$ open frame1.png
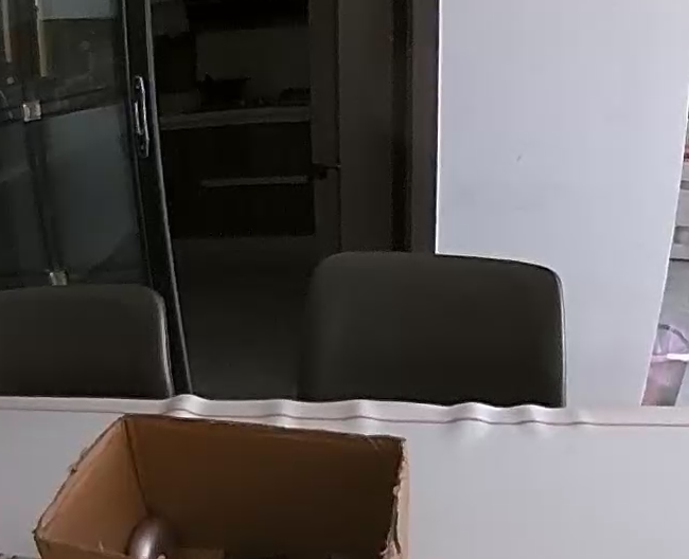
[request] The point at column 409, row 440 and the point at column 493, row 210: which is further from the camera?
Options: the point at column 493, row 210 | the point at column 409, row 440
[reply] the point at column 493, row 210
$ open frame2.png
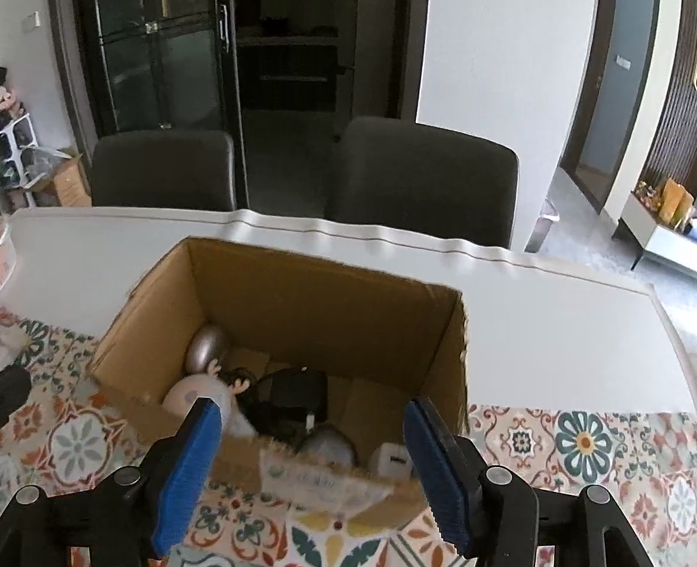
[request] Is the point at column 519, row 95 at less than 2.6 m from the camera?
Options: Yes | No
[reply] Yes
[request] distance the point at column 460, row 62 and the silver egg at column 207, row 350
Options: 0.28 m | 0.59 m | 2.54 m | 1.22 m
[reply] 1.22 m
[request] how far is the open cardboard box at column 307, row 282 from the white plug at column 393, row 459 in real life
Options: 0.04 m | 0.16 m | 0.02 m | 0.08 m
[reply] 0.16 m
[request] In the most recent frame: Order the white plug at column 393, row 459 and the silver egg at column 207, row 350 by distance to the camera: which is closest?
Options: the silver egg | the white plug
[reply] the white plug
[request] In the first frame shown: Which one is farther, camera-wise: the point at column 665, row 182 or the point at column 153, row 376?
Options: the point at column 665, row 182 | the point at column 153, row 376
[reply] the point at column 665, row 182
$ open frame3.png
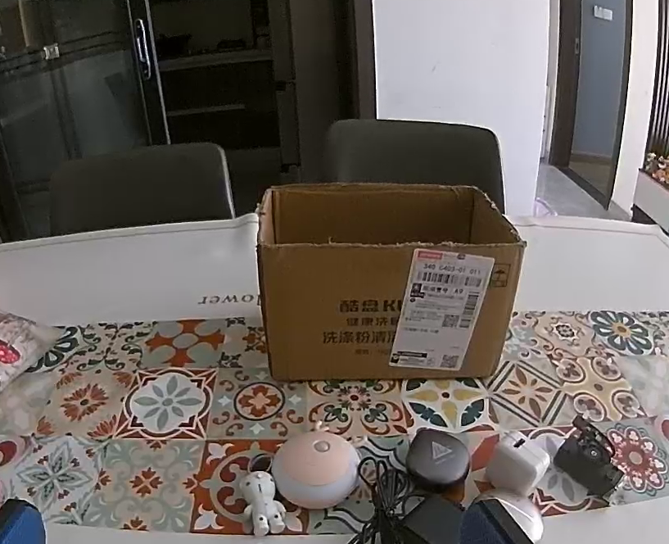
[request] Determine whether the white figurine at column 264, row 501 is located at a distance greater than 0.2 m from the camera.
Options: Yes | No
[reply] Yes
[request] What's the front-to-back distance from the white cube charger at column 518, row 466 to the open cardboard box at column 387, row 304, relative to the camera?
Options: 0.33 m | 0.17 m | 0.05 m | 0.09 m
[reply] 0.09 m
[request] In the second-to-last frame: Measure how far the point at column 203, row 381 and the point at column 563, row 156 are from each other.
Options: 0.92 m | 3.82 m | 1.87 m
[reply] 3.82 m
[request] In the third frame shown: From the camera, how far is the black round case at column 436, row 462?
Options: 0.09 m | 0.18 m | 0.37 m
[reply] 0.37 m
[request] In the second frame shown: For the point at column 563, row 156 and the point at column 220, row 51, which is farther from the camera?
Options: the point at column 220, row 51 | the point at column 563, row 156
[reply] the point at column 563, row 156
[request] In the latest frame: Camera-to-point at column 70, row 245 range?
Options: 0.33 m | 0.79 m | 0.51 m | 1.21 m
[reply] 0.79 m
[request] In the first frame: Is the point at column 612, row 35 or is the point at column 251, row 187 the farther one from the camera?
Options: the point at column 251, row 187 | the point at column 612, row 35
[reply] the point at column 251, row 187
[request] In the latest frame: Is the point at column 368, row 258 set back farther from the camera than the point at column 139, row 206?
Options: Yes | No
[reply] No
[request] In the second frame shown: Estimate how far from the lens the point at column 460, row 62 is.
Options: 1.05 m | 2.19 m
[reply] 1.05 m
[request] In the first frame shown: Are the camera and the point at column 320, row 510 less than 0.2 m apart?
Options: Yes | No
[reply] No
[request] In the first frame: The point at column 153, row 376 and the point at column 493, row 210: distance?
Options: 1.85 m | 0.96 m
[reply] 0.96 m
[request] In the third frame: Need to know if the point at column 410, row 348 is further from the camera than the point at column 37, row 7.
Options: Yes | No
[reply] No
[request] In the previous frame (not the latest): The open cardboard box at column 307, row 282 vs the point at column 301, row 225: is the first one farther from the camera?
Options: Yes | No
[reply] No
